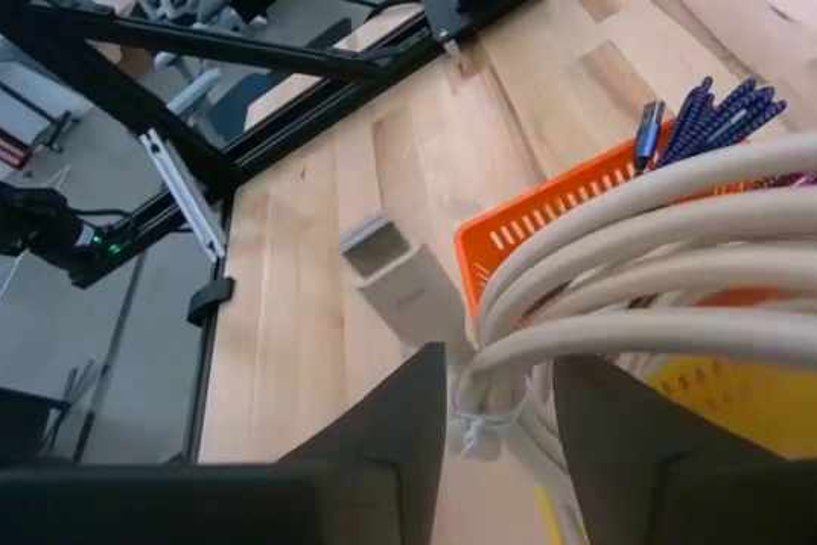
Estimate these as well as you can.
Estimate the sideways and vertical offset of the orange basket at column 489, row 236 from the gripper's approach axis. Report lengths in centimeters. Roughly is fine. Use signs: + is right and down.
1, 2
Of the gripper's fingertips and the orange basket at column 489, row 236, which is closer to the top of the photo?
the orange basket at column 489, row 236
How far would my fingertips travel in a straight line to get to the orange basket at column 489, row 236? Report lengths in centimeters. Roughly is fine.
18
